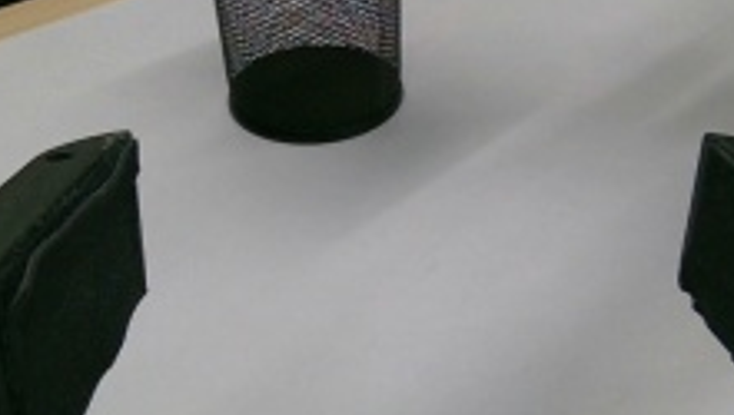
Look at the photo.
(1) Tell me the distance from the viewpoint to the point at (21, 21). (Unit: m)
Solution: Maybe 0.474 meters.
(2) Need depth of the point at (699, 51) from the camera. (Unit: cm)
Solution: Its depth is about 37.1 centimeters.
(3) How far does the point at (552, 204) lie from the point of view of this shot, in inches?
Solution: Depth: 11.1 inches.
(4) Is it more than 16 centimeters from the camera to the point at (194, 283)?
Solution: Yes
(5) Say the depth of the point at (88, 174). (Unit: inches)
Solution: About 3.4 inches from the camera.
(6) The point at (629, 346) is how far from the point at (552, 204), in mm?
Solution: That's roughly 71 millimeters.
